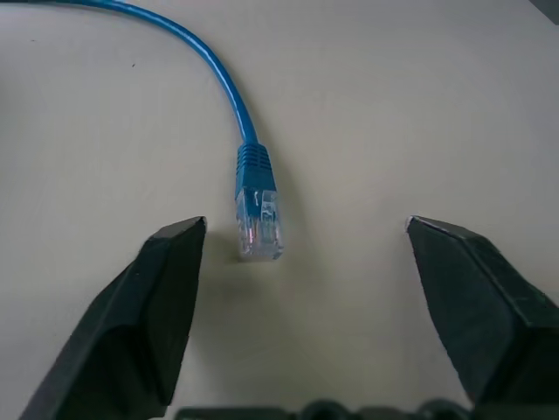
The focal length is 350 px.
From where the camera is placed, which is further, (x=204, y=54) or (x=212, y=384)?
(x=204, y=54)

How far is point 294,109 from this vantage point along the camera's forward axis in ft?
0.434

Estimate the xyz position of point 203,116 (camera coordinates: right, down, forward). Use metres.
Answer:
(-0.028, -0.035, 0.128)

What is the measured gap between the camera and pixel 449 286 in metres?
0.080

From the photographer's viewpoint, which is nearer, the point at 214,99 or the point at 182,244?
the point at 182,244

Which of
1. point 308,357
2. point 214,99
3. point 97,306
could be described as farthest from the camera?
point 214,99

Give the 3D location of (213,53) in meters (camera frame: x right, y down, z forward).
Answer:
(-0.027, -0.066, 0.143)

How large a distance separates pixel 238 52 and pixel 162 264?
11.1 centimetres

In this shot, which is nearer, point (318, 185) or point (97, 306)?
point (97, 306)

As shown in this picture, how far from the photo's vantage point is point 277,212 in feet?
0.325

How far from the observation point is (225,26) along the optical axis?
0.155 m

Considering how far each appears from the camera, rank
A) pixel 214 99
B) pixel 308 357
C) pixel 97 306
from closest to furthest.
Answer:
pixel 97 306 < pixel 308 357 < pixel 214 99

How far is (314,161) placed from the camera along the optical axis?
0.120 metres

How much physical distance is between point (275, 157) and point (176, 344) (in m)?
0.069

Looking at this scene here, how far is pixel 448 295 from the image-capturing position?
80 mm

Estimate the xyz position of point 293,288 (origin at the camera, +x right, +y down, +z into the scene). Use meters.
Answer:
(0.004, 0.022, 0.098)

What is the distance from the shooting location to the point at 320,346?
0.297 feet

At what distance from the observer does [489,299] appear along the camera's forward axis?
0.216ft

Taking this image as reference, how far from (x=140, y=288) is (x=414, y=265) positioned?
7.7cm

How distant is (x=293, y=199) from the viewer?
112 millimetres

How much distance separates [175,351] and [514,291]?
0.069 metres

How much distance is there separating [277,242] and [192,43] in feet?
0.338
